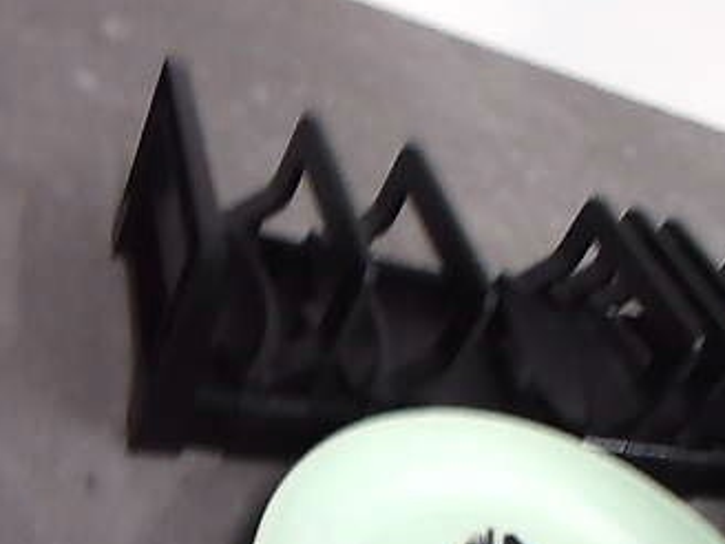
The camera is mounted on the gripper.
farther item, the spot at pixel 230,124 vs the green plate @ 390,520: the spot at pixel 230,124
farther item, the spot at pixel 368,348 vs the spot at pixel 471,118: the spot at pixel 471,118
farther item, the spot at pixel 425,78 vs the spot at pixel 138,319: the spot at pixel 425,78
